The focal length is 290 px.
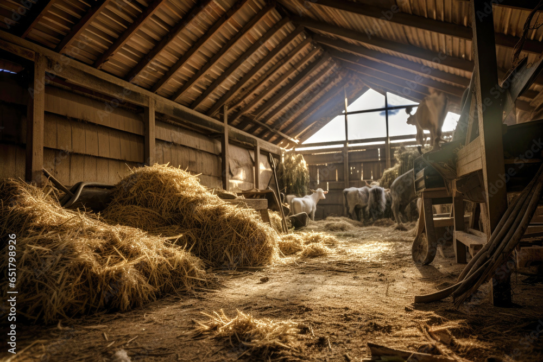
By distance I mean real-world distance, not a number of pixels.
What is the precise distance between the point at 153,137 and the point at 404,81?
6.86 meters

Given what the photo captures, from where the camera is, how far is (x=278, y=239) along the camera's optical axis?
4.97 metres

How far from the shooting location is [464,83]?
5832 millimetres

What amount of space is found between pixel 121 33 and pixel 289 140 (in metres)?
8.34

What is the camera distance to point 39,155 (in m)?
3.80

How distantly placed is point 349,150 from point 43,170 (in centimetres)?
1134

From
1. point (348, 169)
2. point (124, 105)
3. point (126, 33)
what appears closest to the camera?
point (126, 33)

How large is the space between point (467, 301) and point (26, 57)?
18.1 feet

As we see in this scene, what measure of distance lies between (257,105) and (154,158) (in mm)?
4296

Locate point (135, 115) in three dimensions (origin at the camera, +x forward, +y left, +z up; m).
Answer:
(6.05, 2.81, 1.36)

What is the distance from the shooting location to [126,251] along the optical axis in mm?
2559

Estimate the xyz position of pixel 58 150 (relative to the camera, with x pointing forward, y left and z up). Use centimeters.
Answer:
(464, 336, 49)

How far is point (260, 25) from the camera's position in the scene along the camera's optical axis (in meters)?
6.75

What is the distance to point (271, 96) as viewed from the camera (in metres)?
9.40

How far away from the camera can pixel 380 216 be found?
10.8 meters

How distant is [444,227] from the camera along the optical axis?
190 inches

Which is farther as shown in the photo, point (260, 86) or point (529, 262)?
point (260, 86)

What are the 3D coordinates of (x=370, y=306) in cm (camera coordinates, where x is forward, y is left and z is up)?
(206, -69, -88)

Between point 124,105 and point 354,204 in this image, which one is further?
point 354,204

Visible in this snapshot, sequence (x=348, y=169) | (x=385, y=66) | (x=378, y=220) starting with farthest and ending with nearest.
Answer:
(x=348, y=169)
(x=378, y=220)
(x=385, y=66)

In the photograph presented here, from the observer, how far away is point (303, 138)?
13602 millimetres

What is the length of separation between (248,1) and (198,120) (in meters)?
2.91

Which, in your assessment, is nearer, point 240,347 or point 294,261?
point 240,347
